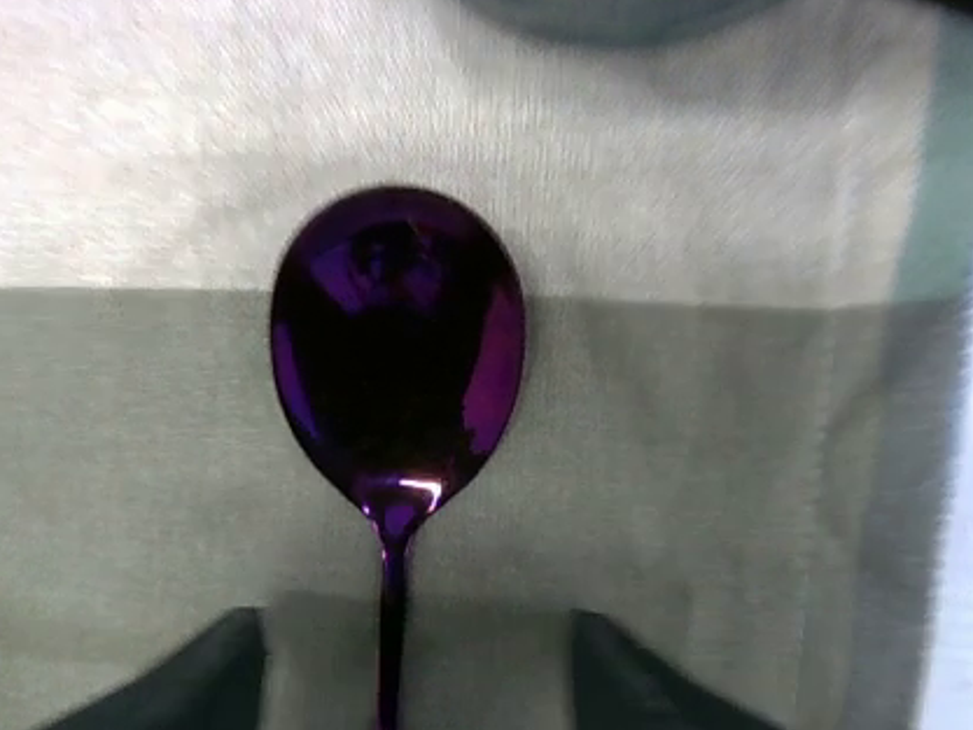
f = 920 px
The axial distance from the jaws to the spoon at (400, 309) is 23 millimeters.
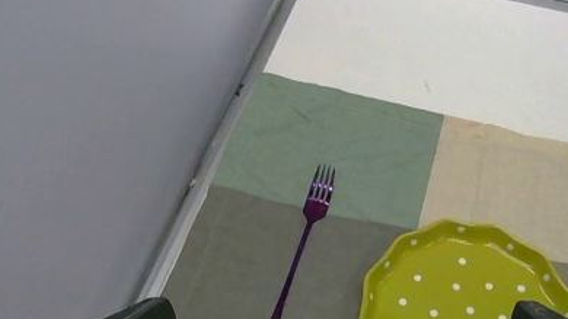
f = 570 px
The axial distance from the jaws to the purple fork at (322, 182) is 337 millimeters.
